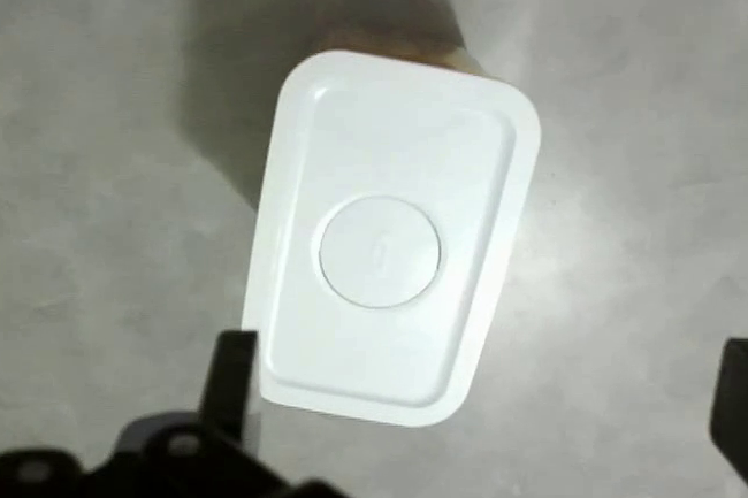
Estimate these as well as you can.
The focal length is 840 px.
Operator: With axes x right, y down, z forward, give the vector in centimeters that goes from the camera to the round white button.
Robot: (1.7, -1.0, 35.5)
Operator: Give the 3D coordinates of the white lid relative to the camera origin, in centimeters, with the axis convention x right, y down, z forward.
Robot: (2.6, -4.9, 33.6)
